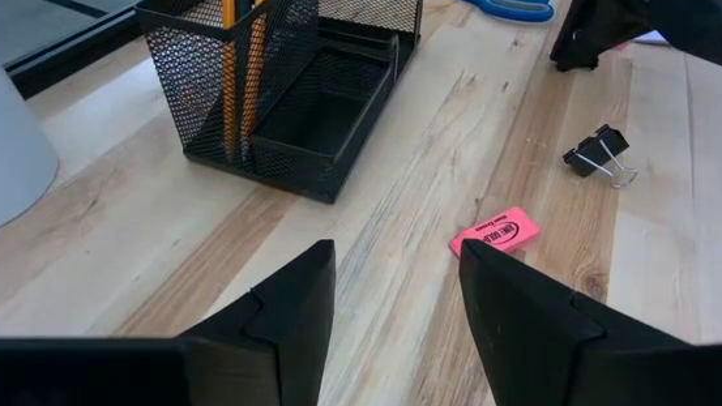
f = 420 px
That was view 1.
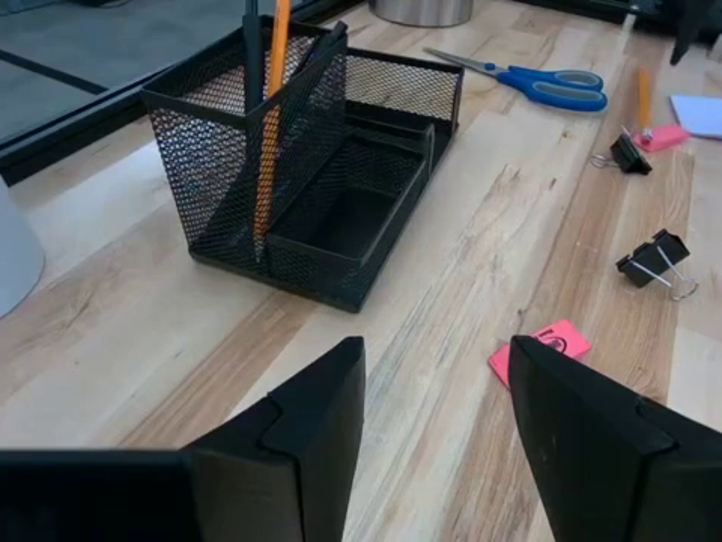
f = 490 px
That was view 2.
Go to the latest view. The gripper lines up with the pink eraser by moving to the right.
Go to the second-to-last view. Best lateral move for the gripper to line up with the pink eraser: right.
